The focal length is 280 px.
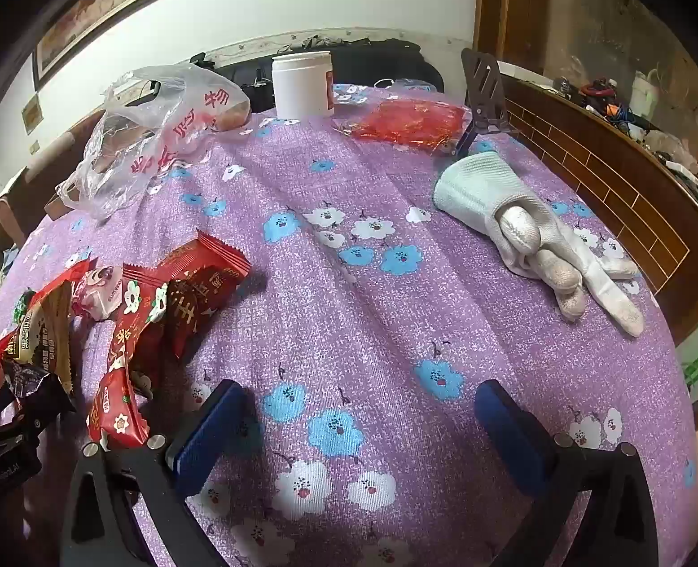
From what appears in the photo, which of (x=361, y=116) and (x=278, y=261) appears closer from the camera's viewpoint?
(x=278, y=261)

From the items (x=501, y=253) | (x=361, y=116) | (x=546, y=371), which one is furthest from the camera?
(x=361, y=116)

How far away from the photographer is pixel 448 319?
128mm

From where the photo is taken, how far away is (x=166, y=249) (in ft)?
0.56

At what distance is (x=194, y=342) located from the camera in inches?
4.93

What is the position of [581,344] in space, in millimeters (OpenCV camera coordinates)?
(136, 33, 116)

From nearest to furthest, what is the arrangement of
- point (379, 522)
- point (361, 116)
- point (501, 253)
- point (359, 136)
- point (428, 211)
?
point (379, 522) < point (501, 253) < point (428, 211) < point (359, 136) < point (361, 116)

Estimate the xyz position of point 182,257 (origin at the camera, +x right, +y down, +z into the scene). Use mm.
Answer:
(-87, -15, 125)

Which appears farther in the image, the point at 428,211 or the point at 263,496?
the point at 428,211

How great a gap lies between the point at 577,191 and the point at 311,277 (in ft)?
2.91

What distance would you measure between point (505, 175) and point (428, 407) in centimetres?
16.2

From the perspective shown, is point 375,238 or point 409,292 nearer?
point 409,292

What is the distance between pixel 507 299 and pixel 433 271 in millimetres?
46

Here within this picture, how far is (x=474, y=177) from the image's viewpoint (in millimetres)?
157

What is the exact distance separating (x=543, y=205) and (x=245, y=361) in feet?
0.59

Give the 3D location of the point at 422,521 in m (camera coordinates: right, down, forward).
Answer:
(0.025, 0.084, 0.068)

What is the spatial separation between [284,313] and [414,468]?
0.09 metres

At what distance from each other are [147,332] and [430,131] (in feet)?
1.00

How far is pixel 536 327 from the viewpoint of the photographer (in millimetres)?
125

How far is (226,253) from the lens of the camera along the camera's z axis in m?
0.13

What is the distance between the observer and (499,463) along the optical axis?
3.20 inches

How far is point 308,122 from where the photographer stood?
0.30 metres

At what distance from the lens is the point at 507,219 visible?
12.8 cm
